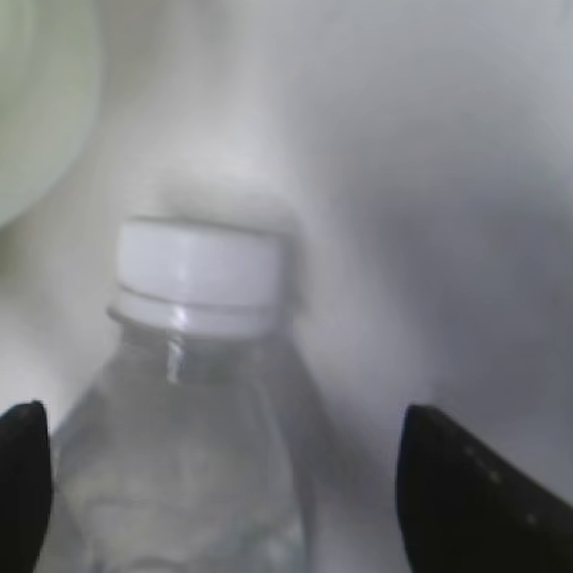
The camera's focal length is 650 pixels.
distance from fingertips to the bottle at column 177, row 519? Report lengths in inches. A rough figure will do.
1 in
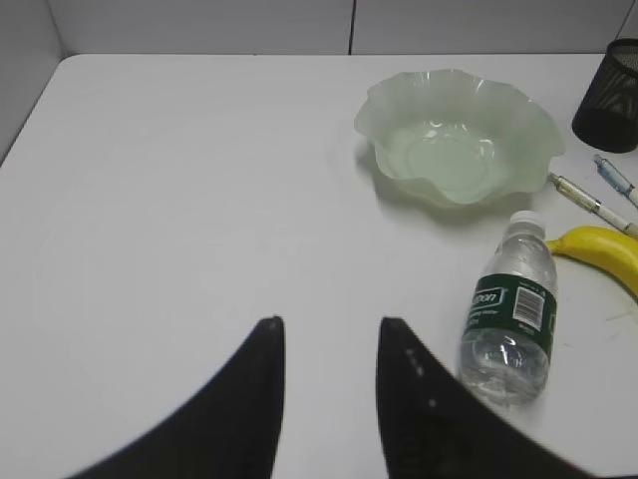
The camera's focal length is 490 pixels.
distance from fingertips to the banana?
(A) 10 in (B) 26 in (C) 16 in (D) 41 in
(C)
